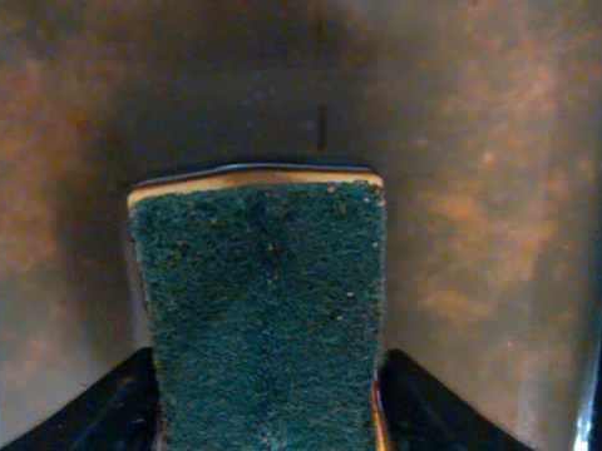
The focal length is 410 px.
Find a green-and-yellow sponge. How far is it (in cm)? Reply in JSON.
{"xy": [261, 312], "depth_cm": 7.9}
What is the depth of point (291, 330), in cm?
8.0
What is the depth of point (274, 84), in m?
0.100
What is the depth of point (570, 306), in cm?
11.1
